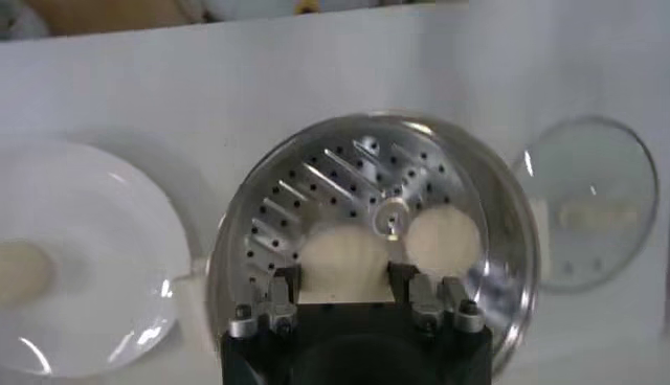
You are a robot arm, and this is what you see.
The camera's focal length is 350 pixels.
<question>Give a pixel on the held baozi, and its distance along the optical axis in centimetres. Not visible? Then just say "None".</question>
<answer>x=344, y=256, 22.4cm</answer>
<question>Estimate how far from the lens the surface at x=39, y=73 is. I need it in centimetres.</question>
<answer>~41.4cm.</answer>
